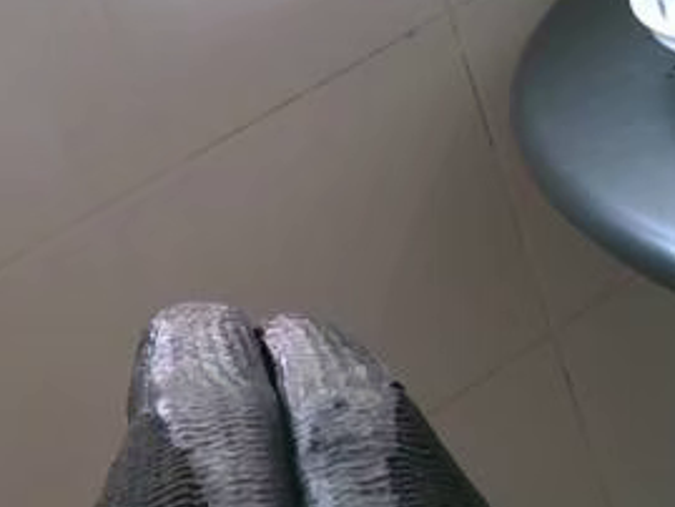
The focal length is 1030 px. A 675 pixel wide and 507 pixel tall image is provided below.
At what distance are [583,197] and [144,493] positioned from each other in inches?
13.96

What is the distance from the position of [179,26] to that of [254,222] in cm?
12.0

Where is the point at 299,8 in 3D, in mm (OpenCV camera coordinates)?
(-22, -135, 565)

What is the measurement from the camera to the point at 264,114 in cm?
56.9

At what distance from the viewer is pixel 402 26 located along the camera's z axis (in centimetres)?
60.2

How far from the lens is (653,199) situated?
0.375 m

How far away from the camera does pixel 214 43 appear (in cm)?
54.3

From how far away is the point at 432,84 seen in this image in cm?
62.3

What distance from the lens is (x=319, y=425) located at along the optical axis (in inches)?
2.86

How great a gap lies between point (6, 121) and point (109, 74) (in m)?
0.059

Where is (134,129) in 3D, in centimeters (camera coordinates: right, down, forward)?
(-10.8, -6.6, 53.1)

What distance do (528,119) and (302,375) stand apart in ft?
1.363

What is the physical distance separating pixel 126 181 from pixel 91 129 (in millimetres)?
35

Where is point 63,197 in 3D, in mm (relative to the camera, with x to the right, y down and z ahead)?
(-143, -30, 520)

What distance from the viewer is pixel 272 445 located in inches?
2.74

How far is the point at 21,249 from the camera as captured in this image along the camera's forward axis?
0.516m

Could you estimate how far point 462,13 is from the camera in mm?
621
